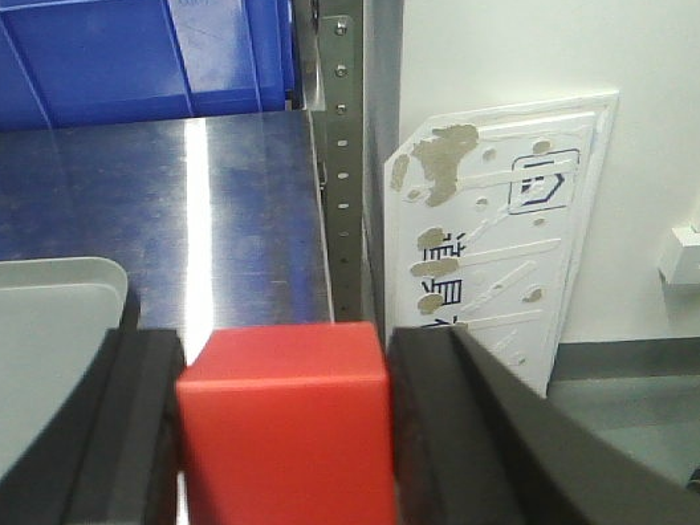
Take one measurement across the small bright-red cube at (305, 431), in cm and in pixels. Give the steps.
Physical size ~ 3.1 cm
Opposite edges: (183, 438), (393, 427)
Size in the image = sqrt((393 - 183)**2 + (438 - 427)**2) = 210 px
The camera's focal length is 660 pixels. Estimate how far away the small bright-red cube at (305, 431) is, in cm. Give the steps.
Distance from the camera = focal length * physical size / size in the image = 660 * 3.1 / 210 = 9.7 cm
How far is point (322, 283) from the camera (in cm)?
41.6
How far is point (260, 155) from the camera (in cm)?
53.1
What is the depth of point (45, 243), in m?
0.469
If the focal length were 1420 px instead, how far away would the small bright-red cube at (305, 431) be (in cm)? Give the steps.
Distance from the camera = focal length * physical size / size in the image = 1420 * 3.1 / 210 = 21.0 cm
